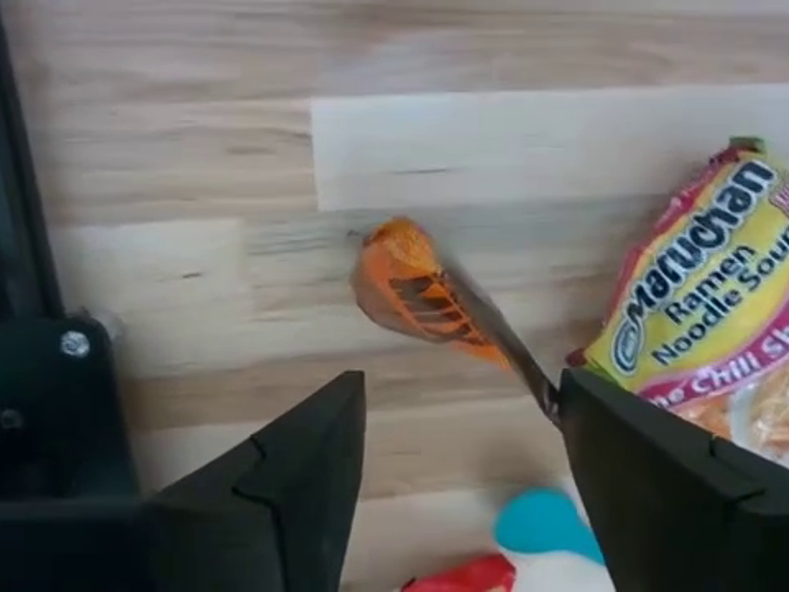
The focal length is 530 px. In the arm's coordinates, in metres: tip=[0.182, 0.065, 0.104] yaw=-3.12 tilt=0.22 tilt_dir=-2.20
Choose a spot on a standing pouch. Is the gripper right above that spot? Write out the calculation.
Standing pouch: pixel (416, 296)
Spot straight below the gripper: (422, 317)
Gap right in the picture ~ -0.002 m
Gap up in the picture ~ 0.007 m
Picture right, in the arm's axes = (cos(yaw), sin(yaw)) = (cos(-3.12), sin(-3.12)) = (-1.000, -0.022)
Picture up, in the arm's axes = (-sin(yaw), cos(yaw)) = (0.022, -1.000)
Move = gap right * picture right + gap up * picture up = -0.002 * (-1.000, -0.022) + 0.007 * (0.022, -1.000) = (0.002, -0.007) m
Goal = tip + move = (0.182, 0.065) + (0.002, -0.007) = (0.184, 0.058) m
Distance to move = sqrt(0.002**2 + (-0.007)**2) = 0.007 m
Lined up (within 0.02 m)? 0.007 < 0.02, so yes
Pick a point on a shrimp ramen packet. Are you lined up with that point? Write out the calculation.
Shrimp ramen packet: pixel (732, 296)
Spot straight below the gripper: (422, 317)
Gap right in the picture ~ 0.117 m
Gap up in the picture ~ 0.004 m
Picture right, in the arm's axes = (cos(yaw), sin(yaw)) = (cos(-3.12), sin(-3.12)) = (-1.000, -0.022)
Picture up, in the arm's axes = (-sin(yaw), cos(yaw)) = (0.022, -1.000)
Move = gap right * picture right + gap up * picture up = 0.117 * (-1.000, -0.022) + 0.004 * (0.022, -1.000) = (-0.117, -0.007) m
Goal = tip + move = (0.182, 0.065) + (-0.117, -0.007) = (0.065, 0.058) m
Distance to move = sqrt((-0.117)**2 + (-0.007)**2) = 0.117 m
Lined up (within 0.02 m)? 0.117 >= 0.02, so no
